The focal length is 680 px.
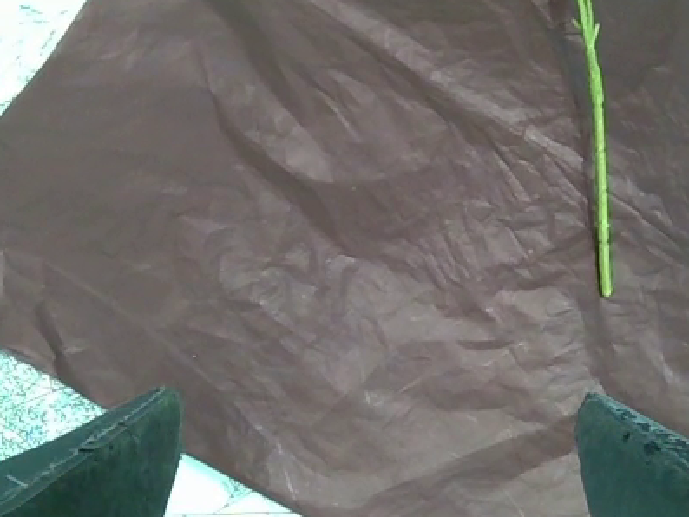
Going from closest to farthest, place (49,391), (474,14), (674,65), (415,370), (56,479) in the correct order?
(56,479)
(49,391)
(415,370)
(474,14)
(674,65)

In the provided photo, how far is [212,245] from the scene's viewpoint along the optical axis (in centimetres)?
35.5

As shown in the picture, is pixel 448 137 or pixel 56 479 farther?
pixel 448 137

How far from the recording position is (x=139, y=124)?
0.36 m

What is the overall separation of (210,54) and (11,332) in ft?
0.59

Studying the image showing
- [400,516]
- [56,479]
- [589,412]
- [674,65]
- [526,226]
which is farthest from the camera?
[674,65]

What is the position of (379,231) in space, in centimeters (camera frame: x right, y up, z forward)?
(2.0, 1.5, 38.1)

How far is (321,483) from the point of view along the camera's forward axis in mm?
333

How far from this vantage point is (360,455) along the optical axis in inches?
13.44

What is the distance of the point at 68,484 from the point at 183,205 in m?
0.27

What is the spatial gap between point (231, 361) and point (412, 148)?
16.2cm

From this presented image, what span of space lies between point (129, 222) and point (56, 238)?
3.5cm

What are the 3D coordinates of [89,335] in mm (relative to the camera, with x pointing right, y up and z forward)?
(-121, -37, 327)

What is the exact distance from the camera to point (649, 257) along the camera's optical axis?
0.42 m

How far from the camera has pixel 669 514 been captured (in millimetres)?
94

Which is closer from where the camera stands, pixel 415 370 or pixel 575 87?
pixel 415 370

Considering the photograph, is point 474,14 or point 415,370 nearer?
point 415,370

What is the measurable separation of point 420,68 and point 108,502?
1.163 feet

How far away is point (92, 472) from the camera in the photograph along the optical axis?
0.10 m

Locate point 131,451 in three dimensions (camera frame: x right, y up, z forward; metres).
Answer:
(-0.038, -0.035, 0.120)

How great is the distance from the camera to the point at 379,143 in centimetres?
39.7

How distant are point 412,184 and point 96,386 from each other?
7.90 inches

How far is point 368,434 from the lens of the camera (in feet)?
1.14
